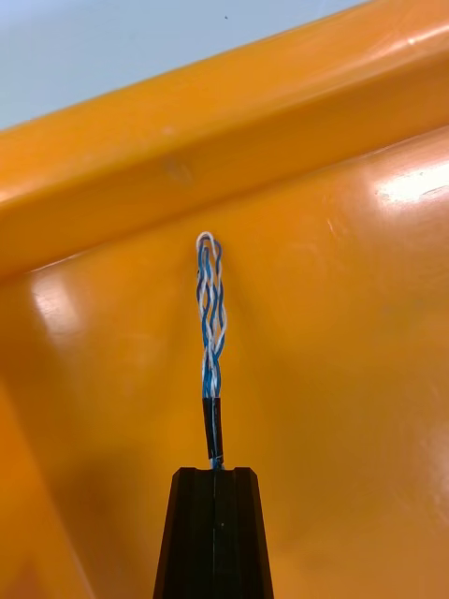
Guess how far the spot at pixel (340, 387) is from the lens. Relative to the camera, the spot at pixel (340, 387) sits at a depth of 151 mm.
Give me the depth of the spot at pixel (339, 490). The spot at pixel (339, 490) sits 154 mm from the camera.
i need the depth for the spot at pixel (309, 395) The spot at pixel (309, 395) appears at a camera distance of 151 mm.
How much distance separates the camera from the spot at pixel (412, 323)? Relative to the camera, the spot at pixel (412, 323) sits at a depth of 149 mm.
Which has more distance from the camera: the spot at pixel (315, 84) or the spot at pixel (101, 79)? Of the spot at pixel (101, 79) and the spot at pixel (315, 84), the more remote from the camera is the spot at pixel (101, 79).
